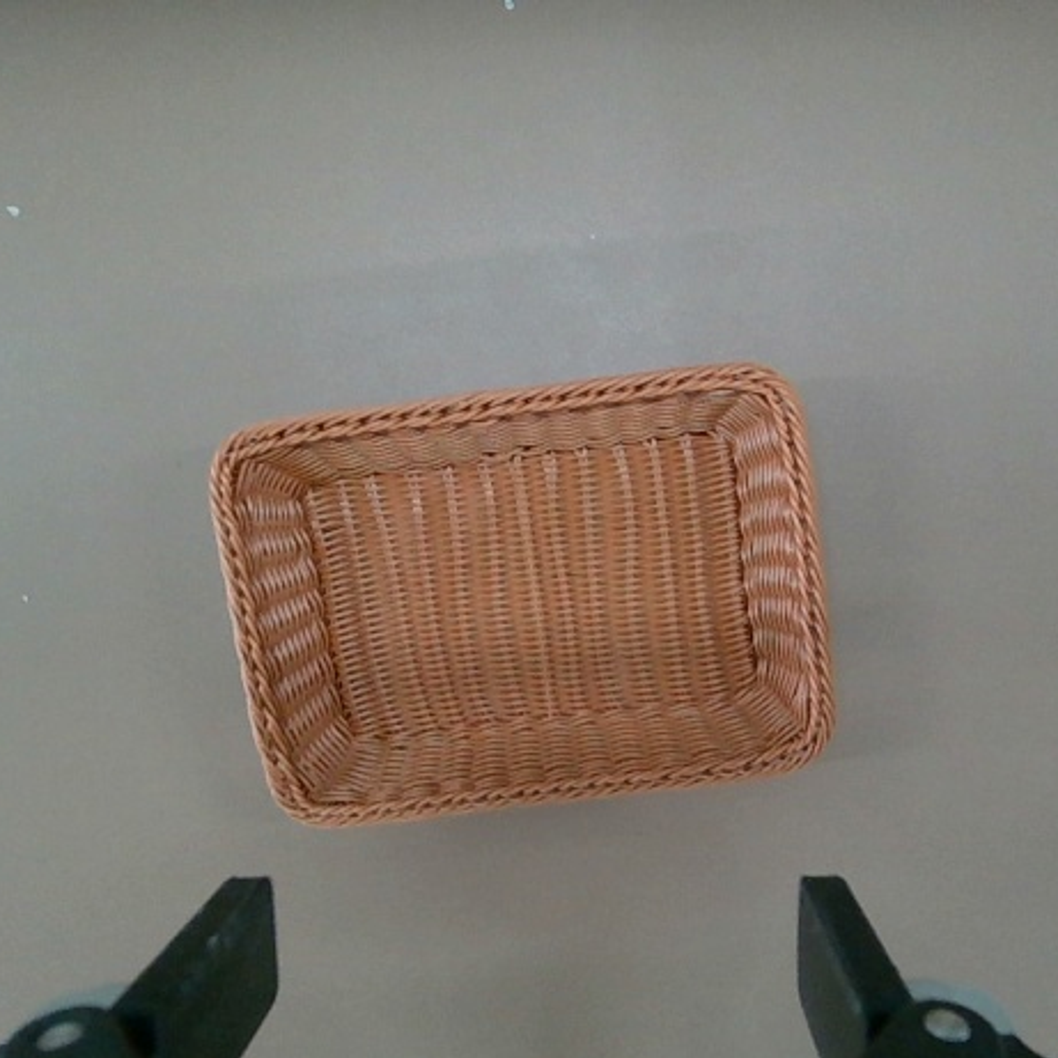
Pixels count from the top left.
1. To pick up the brown basket at [799, 574], how wide is it across, in cm? Just the number.
23.5
2. How big is the brown basket at [799, 574] along its longest side, in cm? Just the number.
33.1
3. What depth would a depth sensor at the camera report for the brown basket at [799, 574], in cm? Just the number.
50.4
